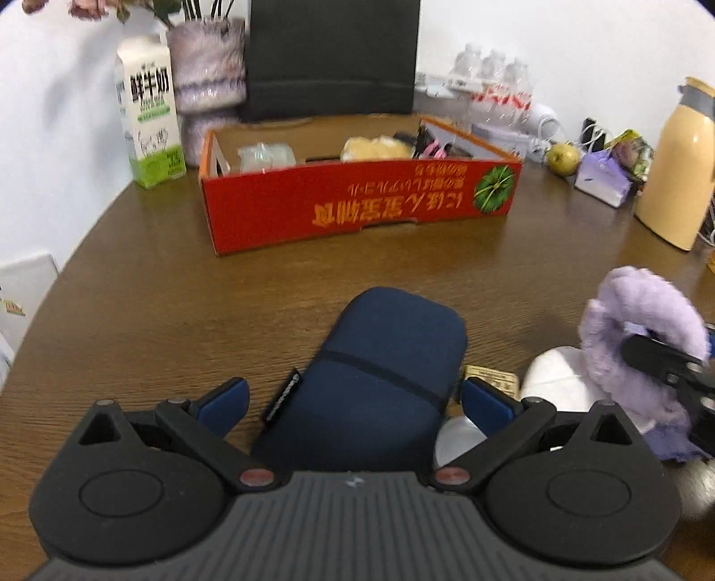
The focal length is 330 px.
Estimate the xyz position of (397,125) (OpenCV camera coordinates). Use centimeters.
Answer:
(6.4, -26.5, 46.2)

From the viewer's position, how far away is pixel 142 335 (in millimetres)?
194

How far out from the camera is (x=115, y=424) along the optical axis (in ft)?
0.22

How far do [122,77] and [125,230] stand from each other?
227mm

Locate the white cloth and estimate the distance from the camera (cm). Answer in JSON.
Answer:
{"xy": [559, 379], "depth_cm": 16.2}

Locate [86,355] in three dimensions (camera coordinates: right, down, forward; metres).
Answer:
(-0.189, 0.040, 0.174)

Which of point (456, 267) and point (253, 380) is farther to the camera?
point (456, 267)

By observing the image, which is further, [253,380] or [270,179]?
[270,179]

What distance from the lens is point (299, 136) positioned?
16.79 inches

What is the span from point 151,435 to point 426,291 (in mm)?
203

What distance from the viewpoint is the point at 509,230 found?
1.077 feet

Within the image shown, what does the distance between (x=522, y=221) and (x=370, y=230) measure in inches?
7.44

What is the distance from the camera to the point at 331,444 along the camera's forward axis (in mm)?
119

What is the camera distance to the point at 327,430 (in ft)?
0.38

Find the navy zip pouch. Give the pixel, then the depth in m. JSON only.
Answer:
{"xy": [380, 379], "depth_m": 0.129}

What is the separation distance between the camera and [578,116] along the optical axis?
0.61 meters

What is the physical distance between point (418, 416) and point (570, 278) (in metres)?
0.24

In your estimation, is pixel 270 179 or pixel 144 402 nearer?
pixel 144 402

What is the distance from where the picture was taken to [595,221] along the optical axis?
1.274 feet
